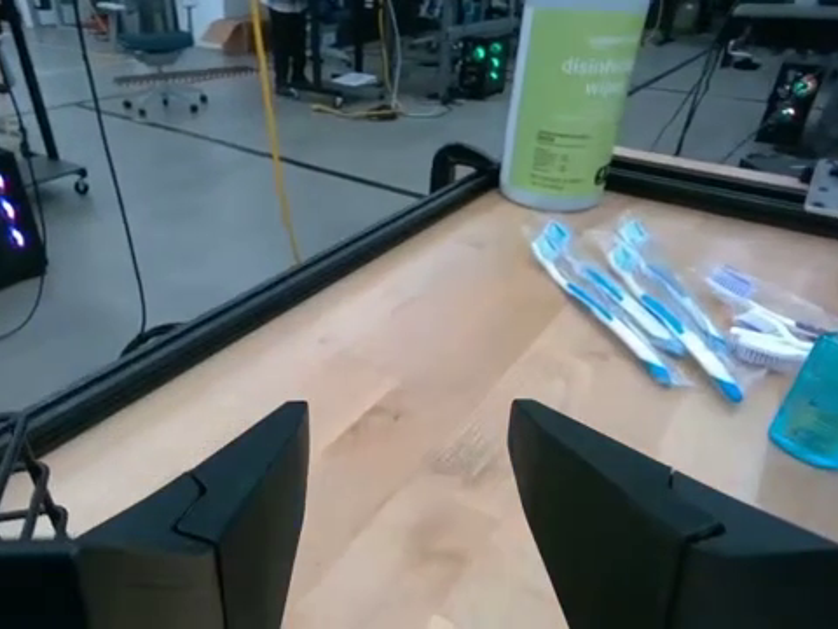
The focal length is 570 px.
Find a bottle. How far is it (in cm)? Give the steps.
Position in the image: (580, 34)
Endpoints: (512, 91), (622, 109)
Size in pixels = √((622 − 512)² + (109 − 91)²) = 111 px
True size ≈ 10.2 cm
Depth = focal length × true size ÷ size in pixels = 570 × 10.2 ÷ 111 = 52.4 cm
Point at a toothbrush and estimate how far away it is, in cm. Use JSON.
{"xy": [549, 243], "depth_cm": 47.6}
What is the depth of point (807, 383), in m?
0.28
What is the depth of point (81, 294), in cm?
207.4
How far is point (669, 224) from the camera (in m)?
0.54
